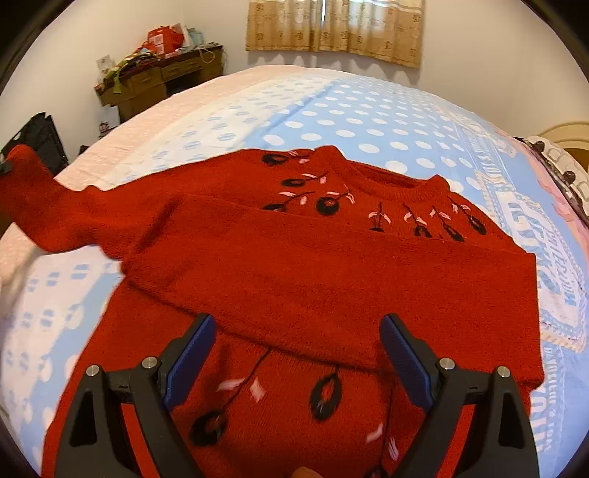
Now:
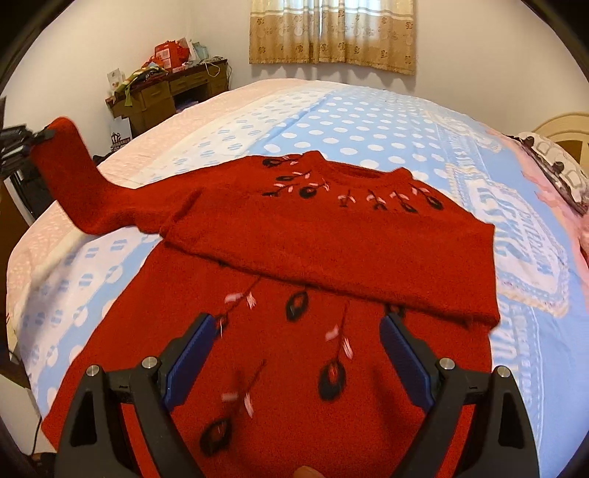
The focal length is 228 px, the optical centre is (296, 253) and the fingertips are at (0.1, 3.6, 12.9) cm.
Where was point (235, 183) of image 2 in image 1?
[226, 187]
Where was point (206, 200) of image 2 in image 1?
[186, 215]
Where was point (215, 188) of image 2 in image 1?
[200, 195]
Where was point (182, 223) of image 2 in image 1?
[153, 250]
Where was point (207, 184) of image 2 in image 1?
[190, 187]
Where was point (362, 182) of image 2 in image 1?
[394, 193]
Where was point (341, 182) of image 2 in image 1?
[369, 192]
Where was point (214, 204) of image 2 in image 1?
[196, 221]
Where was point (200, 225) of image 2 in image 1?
[178, 255]
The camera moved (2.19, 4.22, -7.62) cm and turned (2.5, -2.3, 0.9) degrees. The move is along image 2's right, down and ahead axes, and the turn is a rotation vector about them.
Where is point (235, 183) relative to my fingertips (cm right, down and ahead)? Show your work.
In image 1: (226, 187)
Lens distortion: too large to triangulate
Depth ≈ 29.2 cm
Right of the camera ≈ -8.3 cm
Down from the camera ≈ -9.6 cm
Offset = (right, down, depth) - fingertips = (-8.3, -9.6, 29.2) - (0.1, 3.6, 12.9) = (-8.4, -13.2, 16.3) cm
Between the fingers? no
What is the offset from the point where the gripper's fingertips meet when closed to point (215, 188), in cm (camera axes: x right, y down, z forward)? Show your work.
In image 1: (200, 195)
Lens distortion: too large to triangulate
Depth ≈ 27.3 cm
Right of the camera ≈ -10.4 cm
Down from the camera ≈ -8.5 cm
Offset = (right, down, depth) - fingertips = (-10.4, -8.5, 27.3) - (0.1, 3.6, 12.9) = (-10.5, -12.1, 14.4) cm
Between the fingers? no
